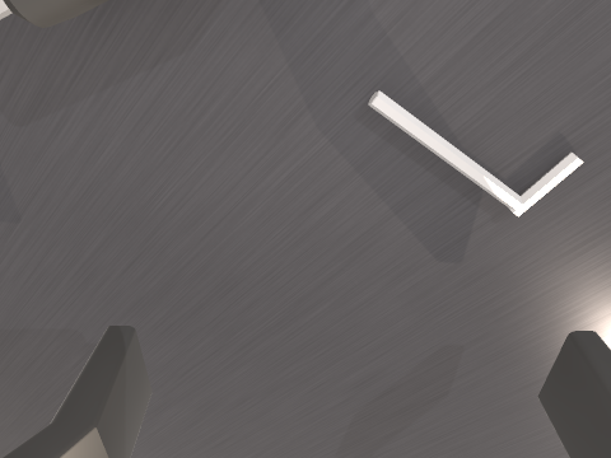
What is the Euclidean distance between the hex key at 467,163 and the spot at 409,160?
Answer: The real-world distance between the hex key at 467,163 and the spot at 409,160 is approximately 1.2 cm.
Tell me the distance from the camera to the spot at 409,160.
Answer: The z-distance from the camera to the spot at 409,160 is 9.6 cm.
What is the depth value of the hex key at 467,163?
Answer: The camera depth at the hex key at 467,163 is 9.2 cm.
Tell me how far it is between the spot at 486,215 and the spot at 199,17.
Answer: The spot at 486,215 and the spot at 199,17 sit about 7.3 cm from each other.
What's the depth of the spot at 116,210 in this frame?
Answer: Seen from the camera, the spot at 116,210 lies at a depth of 10.6 cm.
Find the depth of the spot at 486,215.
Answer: From where the picture was taken, the spot at 486,215 is about 10.2 cm away.
